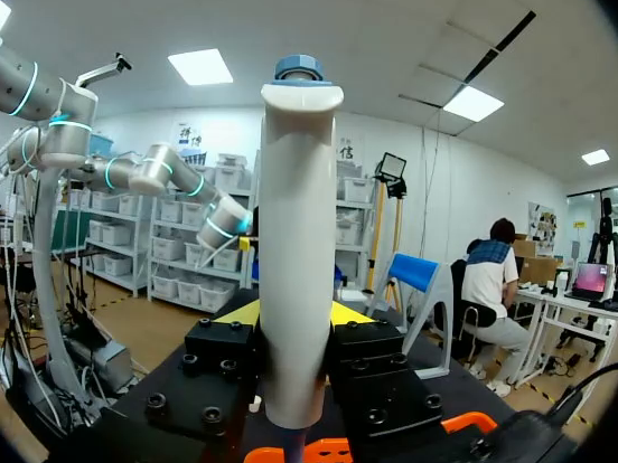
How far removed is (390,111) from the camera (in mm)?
2579

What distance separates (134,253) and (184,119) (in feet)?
6.480

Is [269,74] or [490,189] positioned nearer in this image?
[269,74]

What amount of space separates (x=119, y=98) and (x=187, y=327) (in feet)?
10.985

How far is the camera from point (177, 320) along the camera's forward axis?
77.91 inches

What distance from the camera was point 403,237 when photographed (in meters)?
2.777

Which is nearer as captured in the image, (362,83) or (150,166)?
(150,166)

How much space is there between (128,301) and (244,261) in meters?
1.515

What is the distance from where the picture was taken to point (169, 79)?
6.721 ft

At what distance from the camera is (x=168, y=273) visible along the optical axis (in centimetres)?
243.5

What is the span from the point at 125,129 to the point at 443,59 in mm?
4418

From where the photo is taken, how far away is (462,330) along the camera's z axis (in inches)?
46.13

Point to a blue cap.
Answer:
(299, 66)

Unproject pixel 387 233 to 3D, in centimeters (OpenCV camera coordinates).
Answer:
(94.6, 2.7, 273.0)

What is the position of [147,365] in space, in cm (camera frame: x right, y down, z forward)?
(-108.9, 95.4, 115.2)

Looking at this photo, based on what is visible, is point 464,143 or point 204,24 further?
point 464,143

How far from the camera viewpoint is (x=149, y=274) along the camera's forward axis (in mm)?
2203

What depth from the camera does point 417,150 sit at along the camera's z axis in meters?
2.795
